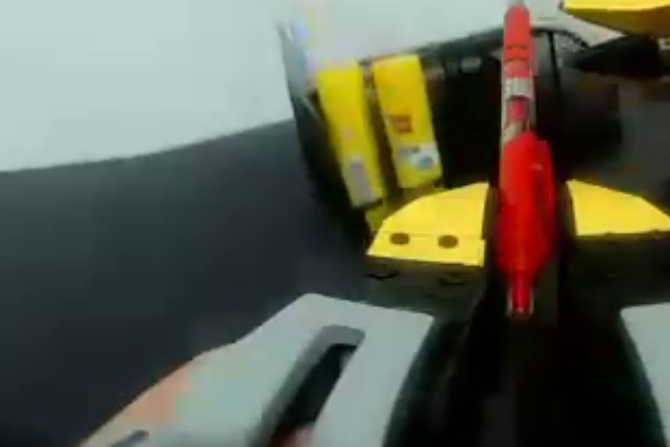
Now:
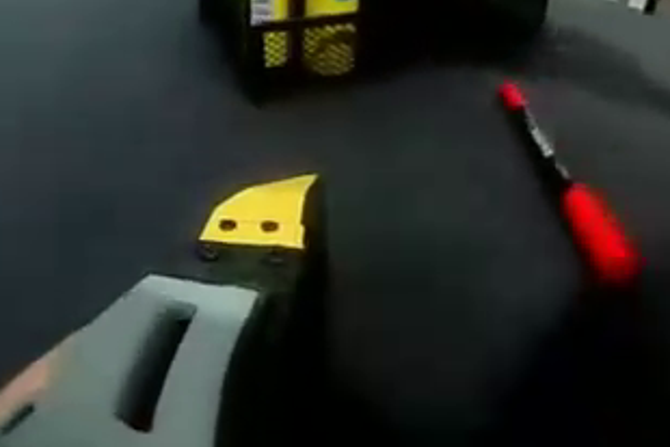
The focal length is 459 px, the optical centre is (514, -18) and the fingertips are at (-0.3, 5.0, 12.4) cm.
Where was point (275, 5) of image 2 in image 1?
[371, 185]
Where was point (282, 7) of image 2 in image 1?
[377, 185]
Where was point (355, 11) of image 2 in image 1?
[440, 176]
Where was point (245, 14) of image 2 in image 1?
[347, 198]
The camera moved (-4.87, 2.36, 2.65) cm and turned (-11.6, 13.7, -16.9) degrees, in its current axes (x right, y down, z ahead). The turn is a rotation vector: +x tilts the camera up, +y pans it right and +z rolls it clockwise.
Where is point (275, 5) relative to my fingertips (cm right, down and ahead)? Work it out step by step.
In image 1: (371, 185)
Lens distortion: large, but it has little effect on this depth
Without the rotation = (371, 185) rotated by (11.6, -13.7, 16.9) degrees = (208, 32)
Parallax in x = 208 - 275 = -67 px
Pixels from centre = 208 - 514 = -306 px
Depth = (focal length * move right - pixels from centre * move ahead) / parallax = (459 * (-4.87) - (-306) * 2.65) / (-67) = (-2235.33 - (-810.9)) / (-67) = -1424.43 / (-67) = 21.3 cm
Right of the camera ~ -12.3 cm
Down from the camera ~ 1.2 cm
Offset = (right, down, depth) - fingertips = (-12.3, 1.2, 21.3) - (-0.3, 5.0, 12.4) = (-12.0, -3.8, 8.9) cm
Would the fingertips close on that exact spot? no
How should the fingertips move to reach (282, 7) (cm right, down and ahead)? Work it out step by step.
In image 1: (377, 185)
Lens distortion: large, but it has little effect on this depth
Without the rotation = (377, 185) rotated by (11.6, -13.7, 16.9) degrees = (215, 33)
Parallax in x = 215 - 282 = -67 px
Pixels from centre = 215 - 514 = -299 px
Depth = (focal length * move right - pixels from centre * move ahead) / parallax = (459 * (-4.87) - (-299) * 2.65) / (-67) = (-2235.33 - (-792.35)) / (-67) = -1442.98 / (-67) = 21.5 cm
Right of the camera ~ -11.9 cm
Down from the camera ~ 1.3 cm
Offset = (right, down, depth) - fingertips = (-11.9, 1.3, 21.5) - (-0.3, 5.0, 12.4) = (-11.6, -3.7, 9.1) cm
Would the fingertips close on that exact spot? no
